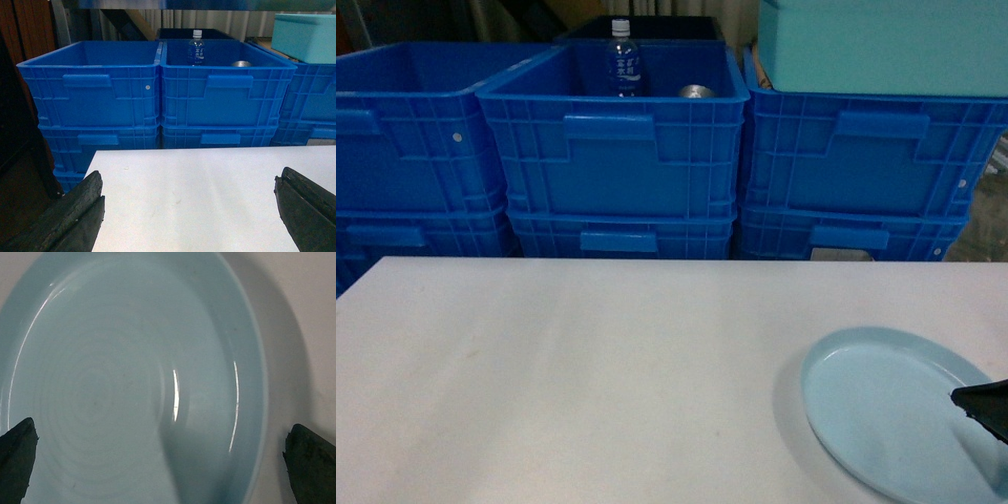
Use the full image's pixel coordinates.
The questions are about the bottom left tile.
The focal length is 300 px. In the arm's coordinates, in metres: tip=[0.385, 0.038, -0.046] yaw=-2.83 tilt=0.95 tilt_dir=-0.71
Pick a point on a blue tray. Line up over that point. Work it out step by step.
Blue tray: pixel (121, 371)
Spot straight below the gripper: (197, 432)
Gap right in the picture ≈ -0.040 m
Gap up in the picture ≈ 0.030 m
Picture right, in the arm's axes = (cos(yaw), sin(yaw)) = (cos(-2.83), sin(-2.83)) = (-0.952, -0.307)
Picture up, in the arm's axes = (-sin(yaw), cos(yaw)) = (0.307, -0.952)
Move = gap right × picture right + gap up × picture up = -0.040 × (-0.952, -0.307) + 0.030 × (0.307, -0.952) = (0.047, -0.016) m
New position = tip + move = (0.385, 0.038) + (0.047, -0.016) = (0.432, 0.022) m
Length of the move = √(0.047² + (-0.016)²) = 0.050 m
Lined up before the move (within 0.02 m)? 0.050 ≥ 0.02, so no
